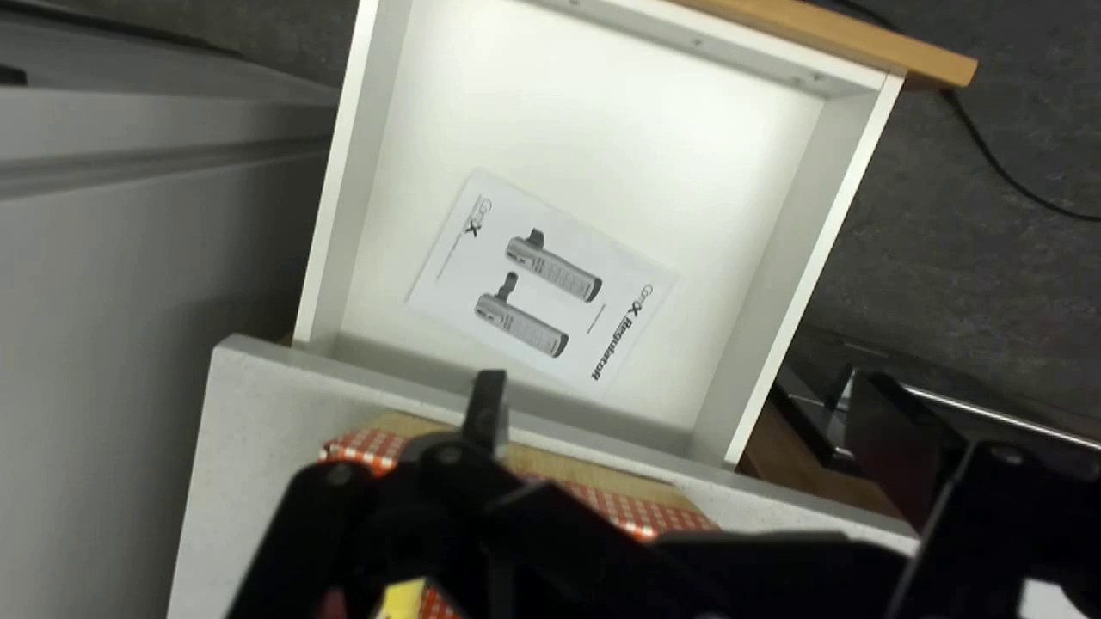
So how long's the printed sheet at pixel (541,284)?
Approximately 21.7 cm
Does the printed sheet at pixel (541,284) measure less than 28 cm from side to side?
Yes
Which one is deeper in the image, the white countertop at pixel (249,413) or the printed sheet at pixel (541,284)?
The printed sheet
